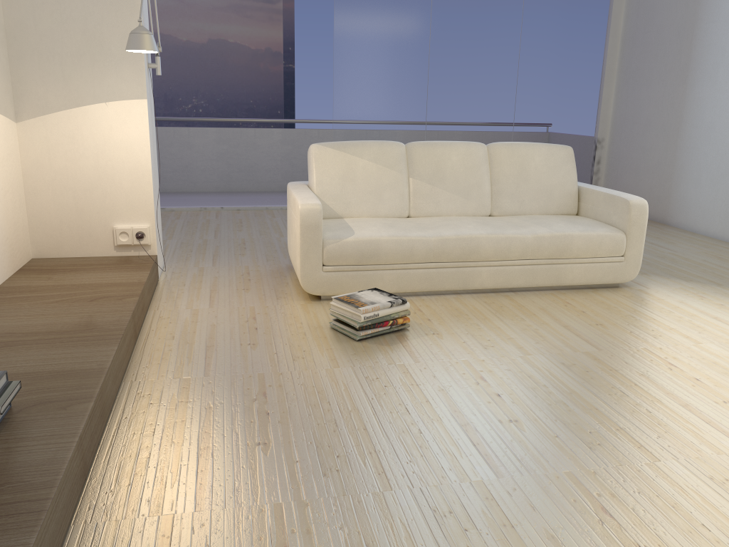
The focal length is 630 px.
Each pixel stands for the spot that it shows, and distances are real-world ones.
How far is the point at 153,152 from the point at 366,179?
4.36 ft

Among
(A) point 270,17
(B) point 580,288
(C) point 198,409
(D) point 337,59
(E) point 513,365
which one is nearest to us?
(C) point 198,409

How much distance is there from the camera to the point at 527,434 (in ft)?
7.20

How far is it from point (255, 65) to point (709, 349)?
36.2ft

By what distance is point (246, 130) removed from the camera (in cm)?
737

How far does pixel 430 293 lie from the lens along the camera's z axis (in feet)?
12.3

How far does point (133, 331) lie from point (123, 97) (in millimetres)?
1524

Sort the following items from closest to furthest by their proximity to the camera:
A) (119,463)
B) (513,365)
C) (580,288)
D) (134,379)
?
1. (119,463)
2. (134,379)
3. (513,365)
4. (580,288)

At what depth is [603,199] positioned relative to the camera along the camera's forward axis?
4.14m

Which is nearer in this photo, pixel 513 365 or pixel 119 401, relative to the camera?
pixel 119 401

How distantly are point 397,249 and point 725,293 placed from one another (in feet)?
6.89

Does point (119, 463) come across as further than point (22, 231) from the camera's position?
No

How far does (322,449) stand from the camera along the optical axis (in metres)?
2.07

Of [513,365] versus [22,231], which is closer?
[513,365]

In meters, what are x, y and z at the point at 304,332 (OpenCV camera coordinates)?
(-0.30, 0.29, 3.11)

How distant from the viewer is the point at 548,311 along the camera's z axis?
11.5 feet

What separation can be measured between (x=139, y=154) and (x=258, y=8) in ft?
31.4

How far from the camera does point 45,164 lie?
11.9 ft

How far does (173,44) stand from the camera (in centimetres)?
1086

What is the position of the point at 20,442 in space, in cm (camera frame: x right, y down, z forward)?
(-96, 47, 176)

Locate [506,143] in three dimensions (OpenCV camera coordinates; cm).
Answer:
(97, -89, 432)

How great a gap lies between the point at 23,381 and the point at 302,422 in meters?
0.95

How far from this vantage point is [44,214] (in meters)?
3.69
